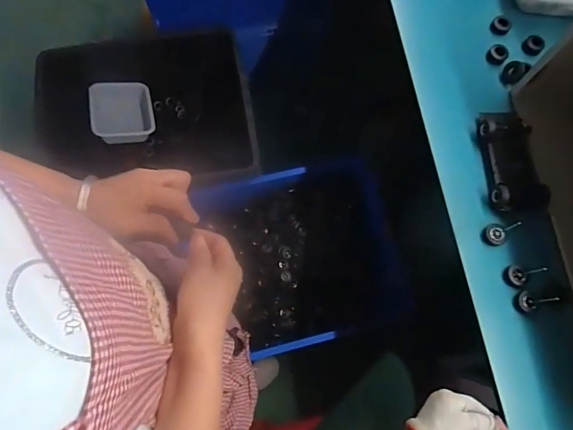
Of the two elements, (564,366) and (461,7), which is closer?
(564,366)

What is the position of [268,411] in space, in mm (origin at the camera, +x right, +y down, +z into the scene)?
(-53, 604, 1269)

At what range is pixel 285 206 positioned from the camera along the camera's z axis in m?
1.22

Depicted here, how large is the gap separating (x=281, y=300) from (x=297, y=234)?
210 millimetres

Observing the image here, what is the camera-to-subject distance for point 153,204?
1.346ft

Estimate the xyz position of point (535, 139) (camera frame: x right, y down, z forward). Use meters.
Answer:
(0.469, -0.143, 0.768)

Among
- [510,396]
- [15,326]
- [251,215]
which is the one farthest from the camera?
[251,215]

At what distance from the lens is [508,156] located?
0.72 meters

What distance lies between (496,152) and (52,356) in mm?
741

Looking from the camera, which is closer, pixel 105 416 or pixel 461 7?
pixel 105 416

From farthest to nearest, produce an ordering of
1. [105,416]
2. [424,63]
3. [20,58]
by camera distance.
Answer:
1. [20,58]
2. [424,63]
3. [105,416]

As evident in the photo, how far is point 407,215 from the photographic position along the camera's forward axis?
1.25 metres

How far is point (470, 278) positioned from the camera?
0.70 metres

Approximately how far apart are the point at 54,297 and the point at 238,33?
49.32 inches

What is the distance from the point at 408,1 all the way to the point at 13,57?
4.916 feet

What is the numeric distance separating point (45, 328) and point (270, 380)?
117.6 cm

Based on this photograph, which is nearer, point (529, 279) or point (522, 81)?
point (529, 279)

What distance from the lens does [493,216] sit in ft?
2.31

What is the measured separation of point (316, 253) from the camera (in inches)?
48.88

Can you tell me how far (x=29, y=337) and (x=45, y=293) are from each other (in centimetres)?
2.7

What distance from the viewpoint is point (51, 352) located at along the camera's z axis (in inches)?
7.43

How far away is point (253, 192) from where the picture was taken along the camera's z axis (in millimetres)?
1228

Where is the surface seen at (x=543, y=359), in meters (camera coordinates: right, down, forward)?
(0.414, 0.232, 0.656)
